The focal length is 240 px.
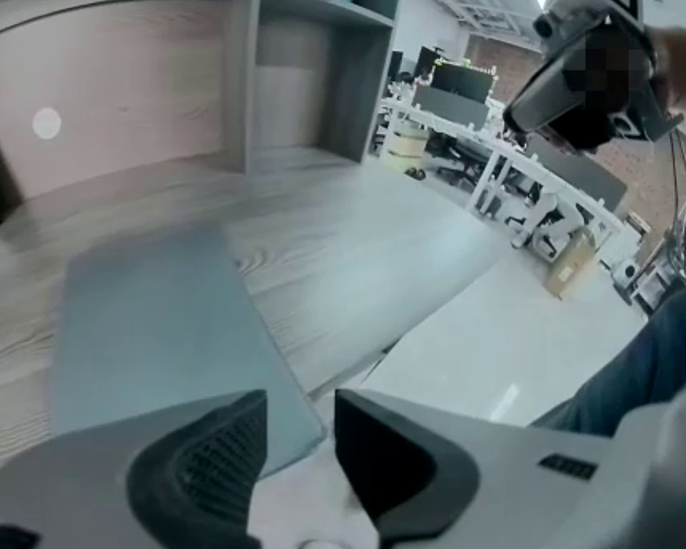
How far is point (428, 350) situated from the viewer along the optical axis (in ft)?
3.66

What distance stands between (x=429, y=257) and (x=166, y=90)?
18.71 inches

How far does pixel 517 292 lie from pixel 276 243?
6.533 ft

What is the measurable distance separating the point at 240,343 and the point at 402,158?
3.08 m

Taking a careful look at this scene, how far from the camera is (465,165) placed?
10.446 feet

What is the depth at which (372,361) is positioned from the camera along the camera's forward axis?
0.18 metres

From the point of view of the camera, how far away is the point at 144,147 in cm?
29.7

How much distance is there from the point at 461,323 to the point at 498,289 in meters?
0.57

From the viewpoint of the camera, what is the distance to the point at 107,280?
5.74 inches

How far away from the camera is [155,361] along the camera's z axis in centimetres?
11.9

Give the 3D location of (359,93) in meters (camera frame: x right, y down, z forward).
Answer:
(0.045, -0.362, 0.419)

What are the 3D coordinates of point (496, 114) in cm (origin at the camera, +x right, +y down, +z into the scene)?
(150.9, -148.8, 189.0)

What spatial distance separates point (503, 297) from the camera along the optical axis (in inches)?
61.78

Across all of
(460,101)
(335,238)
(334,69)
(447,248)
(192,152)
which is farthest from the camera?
(460,101)

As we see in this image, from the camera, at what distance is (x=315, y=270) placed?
0.23 m

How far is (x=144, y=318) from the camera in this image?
136 millimetres

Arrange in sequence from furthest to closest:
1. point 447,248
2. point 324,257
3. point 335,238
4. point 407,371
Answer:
point 407,371, point 447,248, point 335,238, point 324,257

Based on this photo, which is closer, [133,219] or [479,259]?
[133,219]

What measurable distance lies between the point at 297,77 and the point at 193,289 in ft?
1.54

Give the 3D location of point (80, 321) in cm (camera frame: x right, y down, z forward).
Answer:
(-19.4, 3.7, 11.4)

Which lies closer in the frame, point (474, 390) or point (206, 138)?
point (206, 138)

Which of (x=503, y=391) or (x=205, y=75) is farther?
(x=503, y=391)

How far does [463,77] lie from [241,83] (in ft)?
8.39
